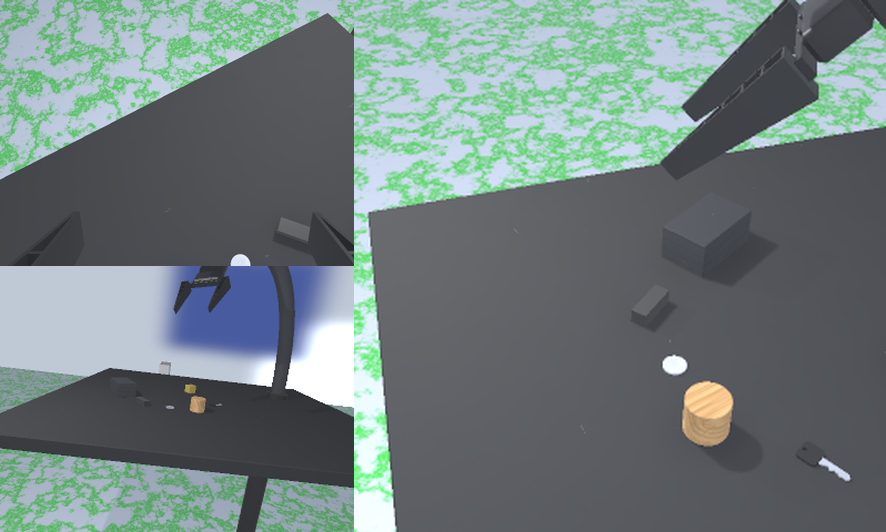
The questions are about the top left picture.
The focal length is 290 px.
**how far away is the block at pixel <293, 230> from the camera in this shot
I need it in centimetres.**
Close to 35.5 cm.

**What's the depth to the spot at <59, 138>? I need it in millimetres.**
It's about 1531 mm away.

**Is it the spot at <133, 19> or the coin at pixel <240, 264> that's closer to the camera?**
The coin at pixel <240, 264> is closest.

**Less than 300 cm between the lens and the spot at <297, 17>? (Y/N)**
Y

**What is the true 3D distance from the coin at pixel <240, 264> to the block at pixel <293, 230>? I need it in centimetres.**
Straight line: 8.0 cm.

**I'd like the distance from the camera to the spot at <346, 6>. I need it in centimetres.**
About 166.9 cm from the camera.

